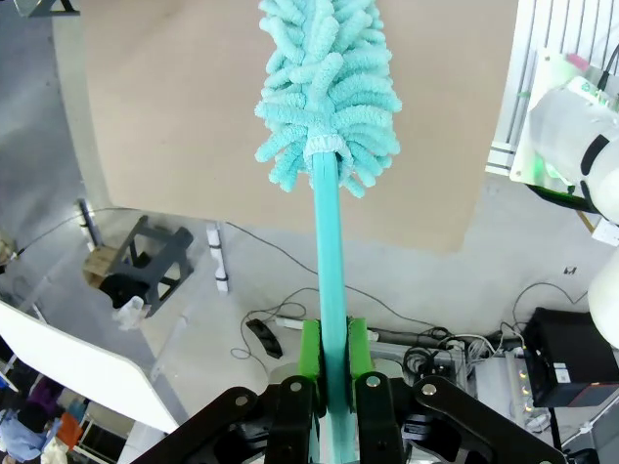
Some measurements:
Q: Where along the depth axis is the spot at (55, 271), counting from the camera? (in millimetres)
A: 1859mm
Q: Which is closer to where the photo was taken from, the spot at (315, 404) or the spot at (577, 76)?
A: The spot at (315, 404)
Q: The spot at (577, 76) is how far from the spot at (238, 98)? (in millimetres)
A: 529mm
